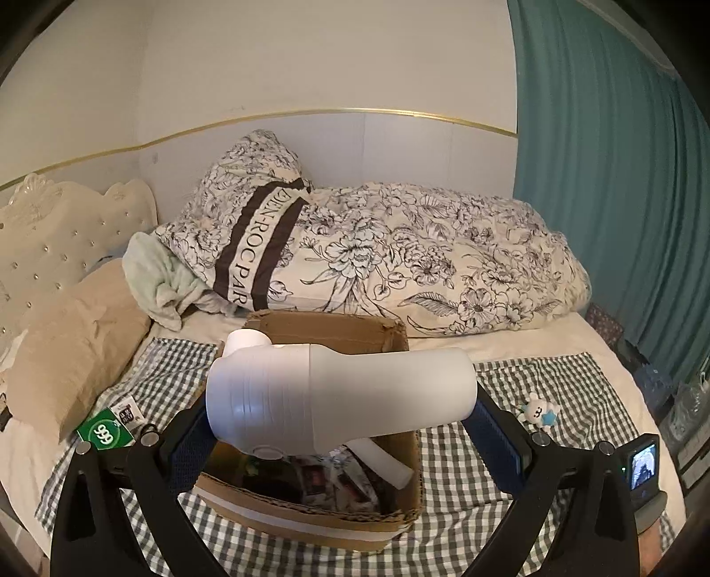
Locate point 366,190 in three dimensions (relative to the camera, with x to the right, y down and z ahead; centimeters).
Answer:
(6.9, -34.7, 78.4)

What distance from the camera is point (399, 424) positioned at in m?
0.087

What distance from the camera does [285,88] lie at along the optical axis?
0.954 meters

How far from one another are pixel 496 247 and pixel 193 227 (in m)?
0.803

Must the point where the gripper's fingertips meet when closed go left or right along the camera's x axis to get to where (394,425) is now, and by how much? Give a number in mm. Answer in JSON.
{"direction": "right", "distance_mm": 18}

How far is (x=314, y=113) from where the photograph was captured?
100.9 cm

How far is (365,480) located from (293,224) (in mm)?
497

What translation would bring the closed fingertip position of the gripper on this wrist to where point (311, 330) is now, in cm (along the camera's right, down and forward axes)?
(-4.9, 0.4, 27.7)

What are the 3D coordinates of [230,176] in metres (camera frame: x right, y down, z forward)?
(-0.343, -0.385, 0.713)

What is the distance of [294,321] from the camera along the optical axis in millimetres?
403

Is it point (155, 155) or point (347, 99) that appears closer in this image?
point (347, 99)

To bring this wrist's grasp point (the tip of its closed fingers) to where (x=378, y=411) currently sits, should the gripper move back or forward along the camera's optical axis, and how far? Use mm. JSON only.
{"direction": "back", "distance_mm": 46}

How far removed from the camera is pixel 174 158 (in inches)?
45.68

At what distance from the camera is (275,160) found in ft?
2.529

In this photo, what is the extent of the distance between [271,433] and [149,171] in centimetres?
182.6

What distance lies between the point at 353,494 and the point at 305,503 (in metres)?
0.057

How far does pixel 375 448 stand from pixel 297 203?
567 mm

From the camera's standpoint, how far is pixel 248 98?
0.987 meters

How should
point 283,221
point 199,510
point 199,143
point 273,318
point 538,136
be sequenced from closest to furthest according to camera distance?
1. point 199,510
2. point 273,318
3. point 283,221
4. point 538,136
5. point 199,143

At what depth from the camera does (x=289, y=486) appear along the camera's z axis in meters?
0.262

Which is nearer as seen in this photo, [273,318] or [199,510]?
[199,510]

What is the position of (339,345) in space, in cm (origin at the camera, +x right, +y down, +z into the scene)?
(-0.7, 6.1, 41.3)

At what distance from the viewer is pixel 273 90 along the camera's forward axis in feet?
3.159

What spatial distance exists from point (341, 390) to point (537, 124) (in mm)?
1537

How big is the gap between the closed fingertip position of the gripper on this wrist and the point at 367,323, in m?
0.260

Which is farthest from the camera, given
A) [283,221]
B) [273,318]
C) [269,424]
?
[283,221]

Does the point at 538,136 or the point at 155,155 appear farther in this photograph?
the point at 155,155
